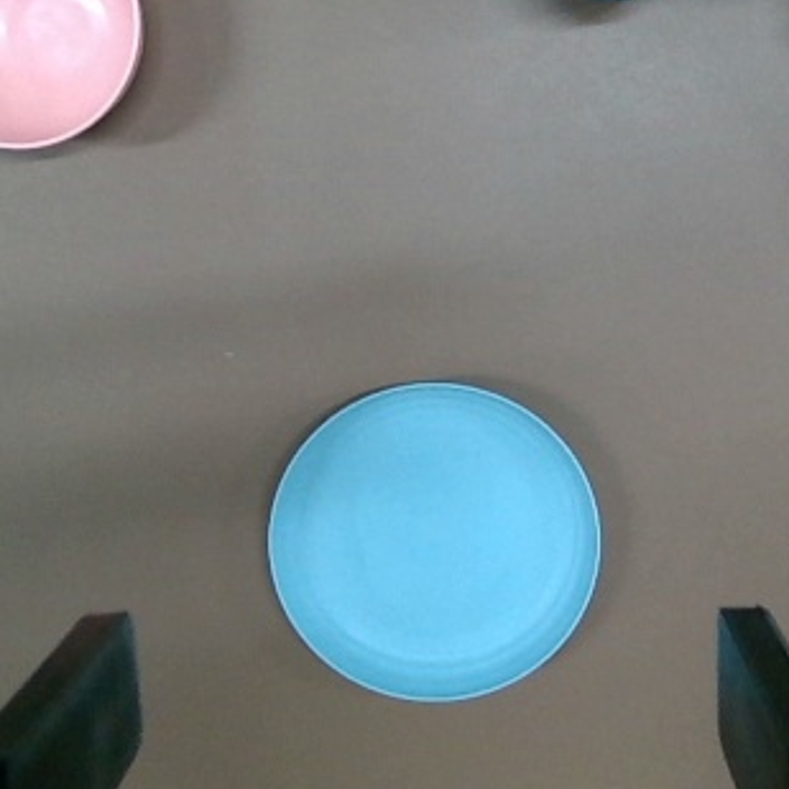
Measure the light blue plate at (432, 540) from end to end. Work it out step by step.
True size ≈ 20.2 cm
Opposite edges: (269, 542), (601, 542)
Size in the image = 601 − 269 = 332 px
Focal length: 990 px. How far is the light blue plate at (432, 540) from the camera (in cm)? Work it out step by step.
Distance = focal length × true size / size in the image = 990 × 20.2 / 332 = 60.2 cm
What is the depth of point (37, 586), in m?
0.61
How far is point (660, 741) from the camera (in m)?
0.63
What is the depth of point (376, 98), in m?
0.58
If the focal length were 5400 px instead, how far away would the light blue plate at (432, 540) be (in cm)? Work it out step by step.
Distance = focal length × true size / size in the image = 5400 × 20.2 / 332 = 328.6 cm
